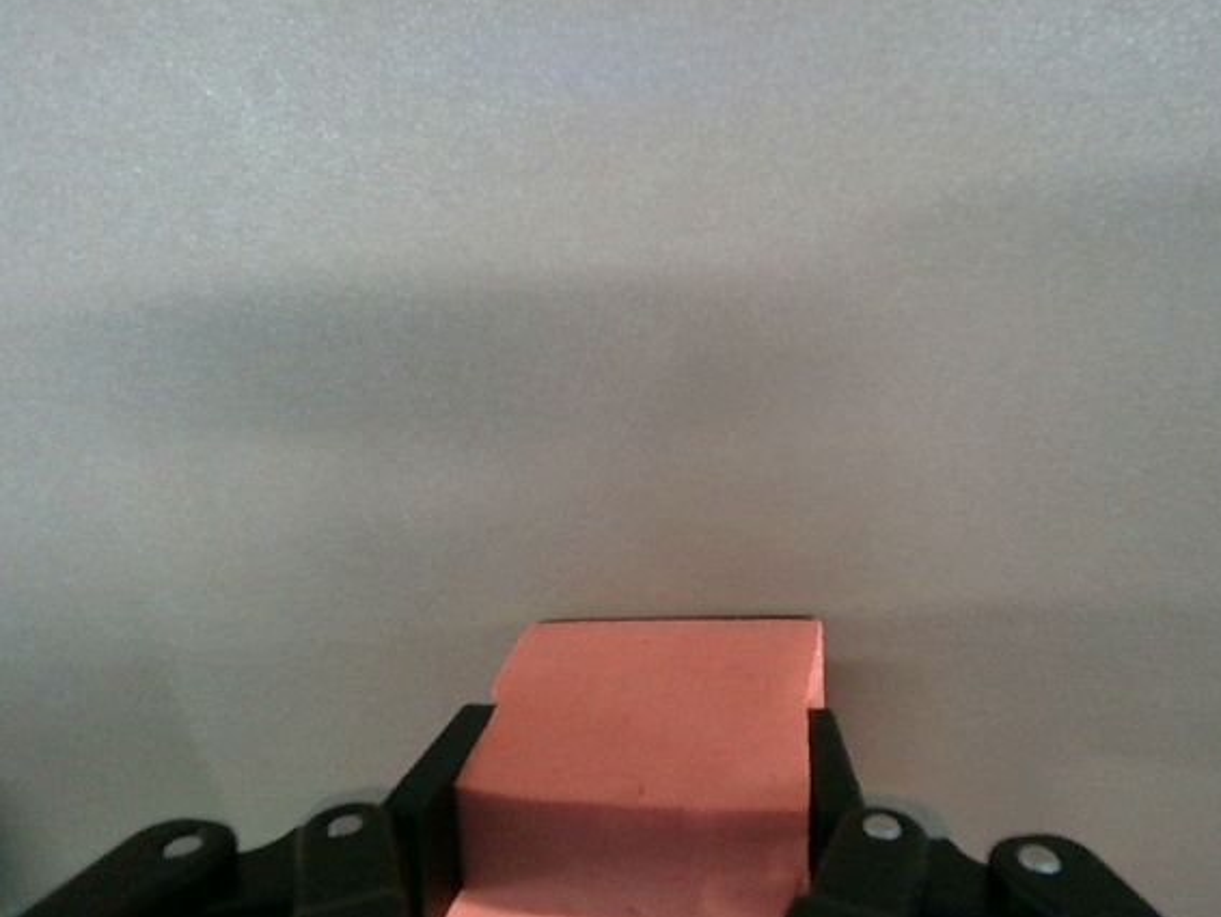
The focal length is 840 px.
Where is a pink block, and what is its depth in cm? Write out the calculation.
Position in the image: (635, 782)
Edge pixels: (458, 792), (807, 792)
Size in pixels = 807 - 458 = 349 px
Physical size ~ 5.3 cm
Distance from the camera = focal length * physical size / size in pixels = 840 * 5.3 / 349 = 12.8 cm
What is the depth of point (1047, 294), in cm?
14.4
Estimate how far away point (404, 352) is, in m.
0.164
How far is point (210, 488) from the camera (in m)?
0.181
